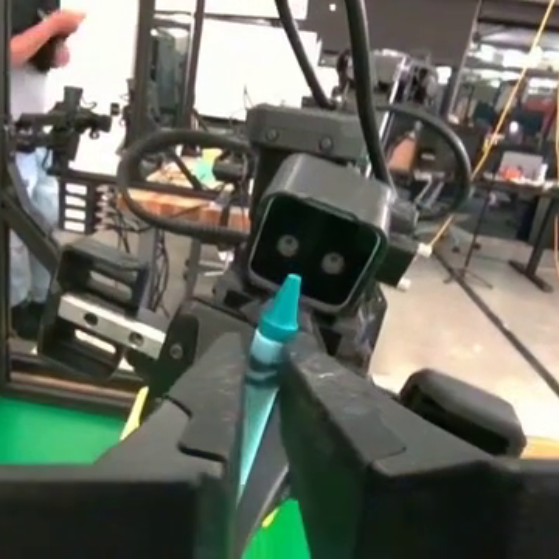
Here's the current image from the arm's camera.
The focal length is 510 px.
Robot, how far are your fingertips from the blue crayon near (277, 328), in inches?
0.4 in away.
